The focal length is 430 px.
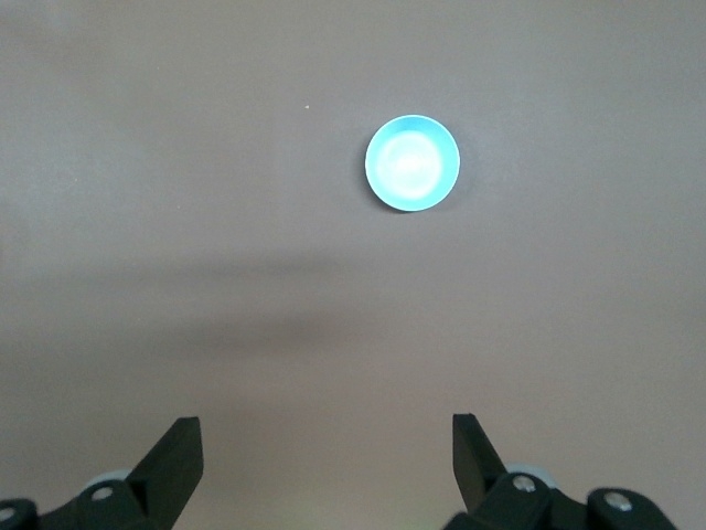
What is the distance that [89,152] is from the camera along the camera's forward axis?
59.0 centimetres

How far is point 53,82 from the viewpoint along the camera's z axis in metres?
0.576

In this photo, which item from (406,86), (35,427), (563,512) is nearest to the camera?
(563,512)

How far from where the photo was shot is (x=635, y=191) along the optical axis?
1.911 feet

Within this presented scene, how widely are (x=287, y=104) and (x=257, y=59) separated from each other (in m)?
0.070

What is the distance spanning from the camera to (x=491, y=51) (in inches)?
22.03

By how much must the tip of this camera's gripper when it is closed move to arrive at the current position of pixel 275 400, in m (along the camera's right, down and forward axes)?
(-0.111, 0.141, 0.478)

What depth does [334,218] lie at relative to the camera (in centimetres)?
59.8

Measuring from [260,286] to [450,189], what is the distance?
29.7cm

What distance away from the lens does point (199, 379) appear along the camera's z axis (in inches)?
25.18

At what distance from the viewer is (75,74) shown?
1.884 ft

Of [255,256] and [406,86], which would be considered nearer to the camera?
[406,86]

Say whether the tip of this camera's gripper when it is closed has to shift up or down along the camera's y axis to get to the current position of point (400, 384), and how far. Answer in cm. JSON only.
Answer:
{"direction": "down", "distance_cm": 11.5}

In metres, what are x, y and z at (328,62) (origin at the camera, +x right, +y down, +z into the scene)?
(-0.037, -0.272, 0.566)

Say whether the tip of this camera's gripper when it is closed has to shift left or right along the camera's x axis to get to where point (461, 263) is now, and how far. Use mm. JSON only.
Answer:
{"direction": "right", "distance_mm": 160}

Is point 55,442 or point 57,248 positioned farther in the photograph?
point 55,442

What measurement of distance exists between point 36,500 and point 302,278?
1.847 feet

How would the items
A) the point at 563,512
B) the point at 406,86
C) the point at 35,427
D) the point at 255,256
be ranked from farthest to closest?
the point at 35,427 → the point at 255,256 → the point at 406,86 → the point at 563,512

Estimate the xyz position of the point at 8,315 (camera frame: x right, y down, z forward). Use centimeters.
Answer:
(-51.8, 7.2, 63.0)

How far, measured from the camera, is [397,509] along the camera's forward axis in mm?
667

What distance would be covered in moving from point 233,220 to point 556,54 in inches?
19.26

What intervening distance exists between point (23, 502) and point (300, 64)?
0.569 meters

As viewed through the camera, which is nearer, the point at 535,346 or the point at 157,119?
the point at 157,119

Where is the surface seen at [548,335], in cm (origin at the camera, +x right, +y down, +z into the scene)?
(28.0, 9.9, 61.7)

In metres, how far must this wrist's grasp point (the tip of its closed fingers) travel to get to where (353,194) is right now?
0.457

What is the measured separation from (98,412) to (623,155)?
0.852 m

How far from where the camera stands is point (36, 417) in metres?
0.654
